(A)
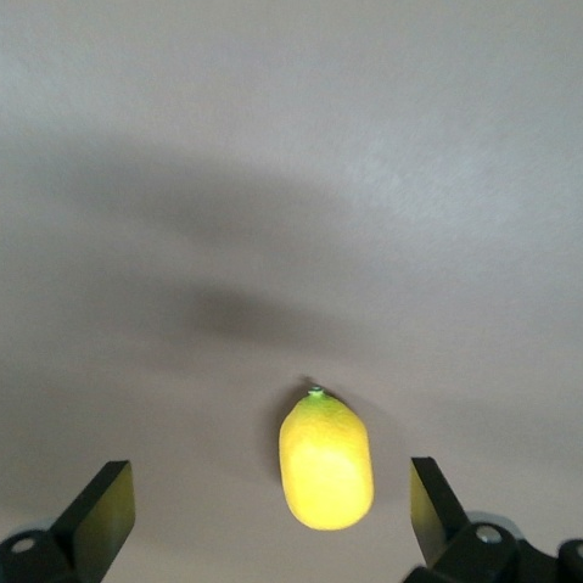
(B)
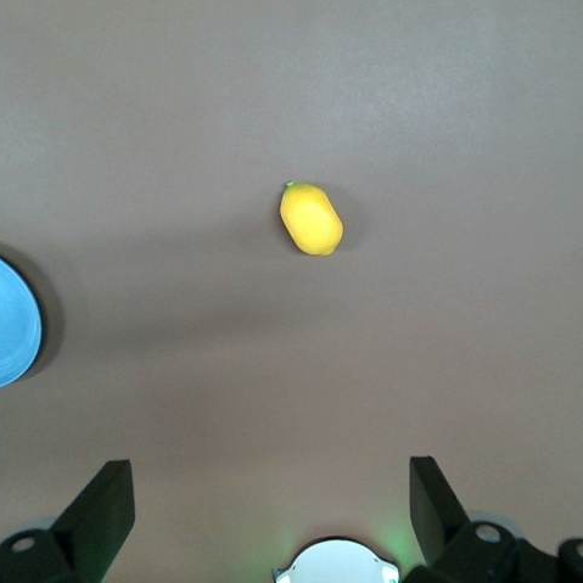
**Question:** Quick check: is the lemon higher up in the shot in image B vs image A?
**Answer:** Yes

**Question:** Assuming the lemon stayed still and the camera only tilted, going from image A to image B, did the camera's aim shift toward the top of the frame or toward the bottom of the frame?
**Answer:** Toward the bottom of the frame

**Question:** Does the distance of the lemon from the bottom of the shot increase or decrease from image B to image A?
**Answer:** Decrease

